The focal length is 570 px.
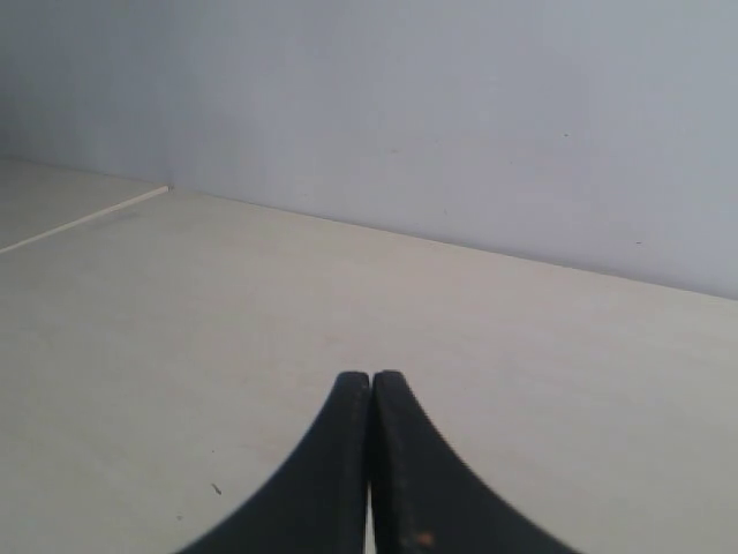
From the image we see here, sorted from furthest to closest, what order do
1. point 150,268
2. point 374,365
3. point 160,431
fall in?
1. point 150,268
2. point 374,365
3. point 160,431

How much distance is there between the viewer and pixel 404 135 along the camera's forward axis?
0.79 m

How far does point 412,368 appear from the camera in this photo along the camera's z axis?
0.56 metres

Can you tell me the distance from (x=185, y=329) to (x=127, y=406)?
0.425 feet

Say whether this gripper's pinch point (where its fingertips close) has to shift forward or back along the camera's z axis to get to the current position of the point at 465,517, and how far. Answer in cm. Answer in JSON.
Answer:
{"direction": "back", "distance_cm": 5.2}

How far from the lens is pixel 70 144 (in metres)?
1.23

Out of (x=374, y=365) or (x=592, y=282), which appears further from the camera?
(x=592, y=282)

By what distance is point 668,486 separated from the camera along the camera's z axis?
42.0cm

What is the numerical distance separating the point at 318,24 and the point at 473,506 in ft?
2.61

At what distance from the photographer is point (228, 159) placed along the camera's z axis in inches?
39.25

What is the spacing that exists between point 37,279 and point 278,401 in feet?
1.51

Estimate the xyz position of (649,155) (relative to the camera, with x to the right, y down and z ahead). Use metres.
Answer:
(0.318, -0.112, 0.645)

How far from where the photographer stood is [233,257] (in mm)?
814

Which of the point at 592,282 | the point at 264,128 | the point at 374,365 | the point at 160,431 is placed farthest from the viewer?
the point at 264,128

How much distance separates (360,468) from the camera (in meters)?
0.08

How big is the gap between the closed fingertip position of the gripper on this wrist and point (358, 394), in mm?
19

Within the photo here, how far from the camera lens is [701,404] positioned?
49.7 cm

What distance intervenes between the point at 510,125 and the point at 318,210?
357 millimetres

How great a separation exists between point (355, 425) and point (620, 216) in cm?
68.0

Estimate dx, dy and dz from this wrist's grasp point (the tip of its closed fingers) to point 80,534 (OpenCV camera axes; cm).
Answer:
(-20.7, 16.6, 29.0)

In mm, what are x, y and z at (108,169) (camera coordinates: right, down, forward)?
(-541, -180, 1199)

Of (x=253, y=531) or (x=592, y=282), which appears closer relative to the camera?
(x=253, y=531)

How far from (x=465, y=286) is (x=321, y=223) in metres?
0.30

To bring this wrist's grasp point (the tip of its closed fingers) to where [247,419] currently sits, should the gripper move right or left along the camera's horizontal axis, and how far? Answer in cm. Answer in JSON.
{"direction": "left", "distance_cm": 10.8}

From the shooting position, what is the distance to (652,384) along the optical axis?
0.52m

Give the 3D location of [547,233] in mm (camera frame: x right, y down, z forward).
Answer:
(237, -28, 752)
